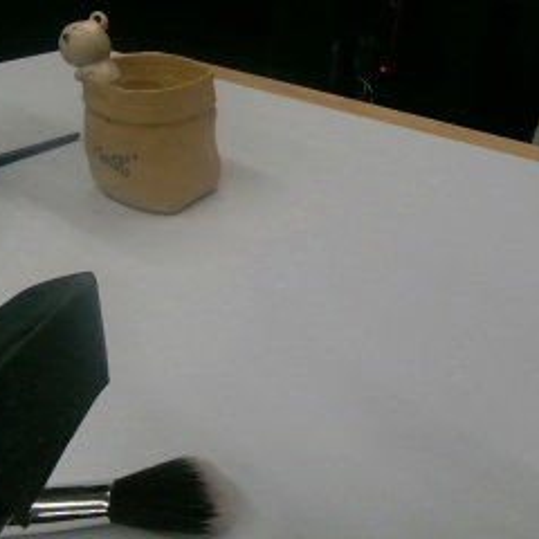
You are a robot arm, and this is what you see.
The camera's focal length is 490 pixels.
Should a person facing the camera turn right to look at the tan cup?
[1] no
[2] yes

[2] yes

To shove the tan cup toward the middle of the image, which side of it do you press on, left or right?
[1] left
[2] right

[1] left

